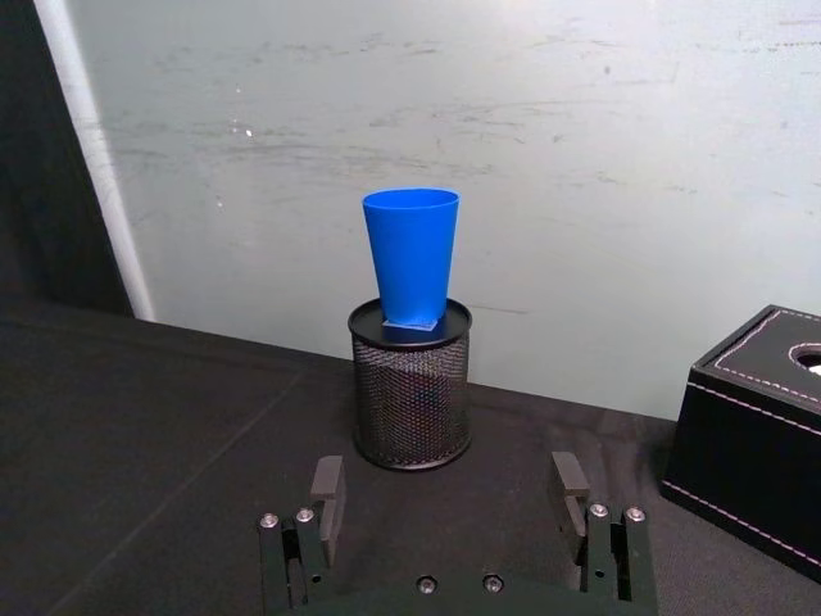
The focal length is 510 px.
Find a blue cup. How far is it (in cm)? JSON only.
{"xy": [412, 221], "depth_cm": 30.2}
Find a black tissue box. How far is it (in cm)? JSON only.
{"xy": [745, 458], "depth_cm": 27.0}
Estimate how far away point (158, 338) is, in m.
0.545
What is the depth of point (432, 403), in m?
0.326
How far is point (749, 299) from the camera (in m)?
0.566
